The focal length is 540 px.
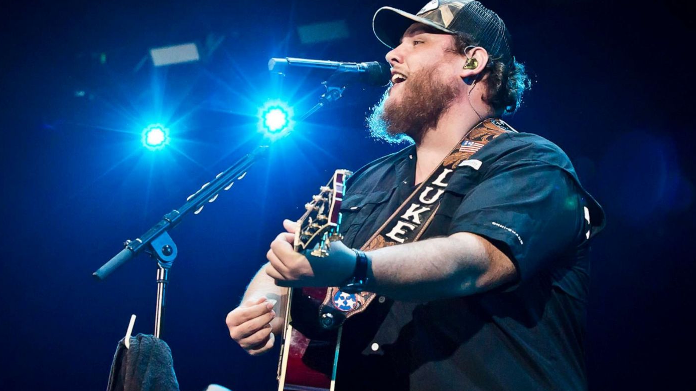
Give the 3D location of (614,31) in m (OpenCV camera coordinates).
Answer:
(2.15, -1.32, 4.41)

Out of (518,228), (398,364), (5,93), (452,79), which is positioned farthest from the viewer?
(5,93)

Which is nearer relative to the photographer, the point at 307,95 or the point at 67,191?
the point at 307,95

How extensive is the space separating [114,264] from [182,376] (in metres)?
3.07

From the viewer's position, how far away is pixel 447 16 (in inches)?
111

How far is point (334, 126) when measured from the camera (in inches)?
210

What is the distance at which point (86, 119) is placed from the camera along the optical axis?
5.41 metres

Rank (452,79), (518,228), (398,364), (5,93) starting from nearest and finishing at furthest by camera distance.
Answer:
(518,228) → (398,364) → (452,79) → (5,93)

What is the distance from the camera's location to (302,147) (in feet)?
17.8

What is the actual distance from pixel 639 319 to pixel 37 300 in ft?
17.2

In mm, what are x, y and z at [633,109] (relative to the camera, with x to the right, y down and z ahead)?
(2266, -682, 4327)

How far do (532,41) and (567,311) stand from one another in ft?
10.6

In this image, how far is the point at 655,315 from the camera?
399cm

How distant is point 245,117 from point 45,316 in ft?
8.94

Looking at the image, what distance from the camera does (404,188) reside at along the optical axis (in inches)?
101

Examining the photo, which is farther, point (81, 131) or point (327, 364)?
point (81, 131)

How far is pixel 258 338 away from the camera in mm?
2200

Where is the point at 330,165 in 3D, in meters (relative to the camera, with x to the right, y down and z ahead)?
(-0.17, -0.30, 5.44)

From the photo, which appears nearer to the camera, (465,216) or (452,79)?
(465,216)

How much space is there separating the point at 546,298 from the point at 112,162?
4634mm

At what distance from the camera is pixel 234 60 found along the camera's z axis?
5.52m

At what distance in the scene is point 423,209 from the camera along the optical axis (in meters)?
2.18

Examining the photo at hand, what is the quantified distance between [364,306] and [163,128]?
11.9 feet
